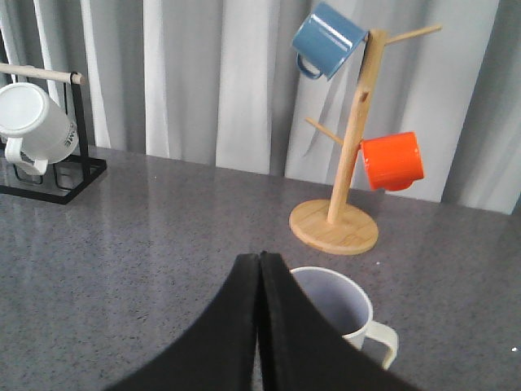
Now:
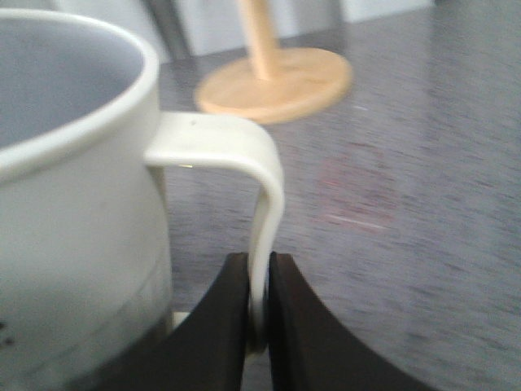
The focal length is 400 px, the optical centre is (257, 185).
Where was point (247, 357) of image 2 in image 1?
on the gripper
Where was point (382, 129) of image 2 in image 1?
[385, 281]
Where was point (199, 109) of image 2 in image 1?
[287, 224]
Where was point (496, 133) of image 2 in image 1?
[437, 305]
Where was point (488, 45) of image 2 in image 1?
[457, 248]
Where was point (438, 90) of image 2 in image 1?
[420, 268]
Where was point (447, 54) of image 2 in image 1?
[433, 245]
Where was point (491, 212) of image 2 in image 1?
[418, 342]
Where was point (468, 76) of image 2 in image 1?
[438, 265]
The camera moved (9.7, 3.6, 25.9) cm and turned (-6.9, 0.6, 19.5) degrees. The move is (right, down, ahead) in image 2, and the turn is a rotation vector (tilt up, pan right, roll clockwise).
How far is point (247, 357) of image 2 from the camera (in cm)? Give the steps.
In image 1: it moves with the camera, so can't triangulate
Depth by eye ≈ 9.7 cm
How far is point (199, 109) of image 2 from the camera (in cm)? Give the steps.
In image 1: (287, 224)
Lens distortion: small
Without the rotation = (287, 224) rotated by (6.9, -0.6, -19.5) degrees = (286, 165)
Parallax in x = 286 − 199 = 87 px
Pixels from centre = 286 − 257 = 29 px
Depth = (focal length × move right − pixels from centre × move ahead) ÷ parallax = (400 × 9.7 − 29 × 25.9) ÷ 87 = (3880 − 751.1) ÷ 87 = 3128.9 ÷ 87 = 36.0 cm
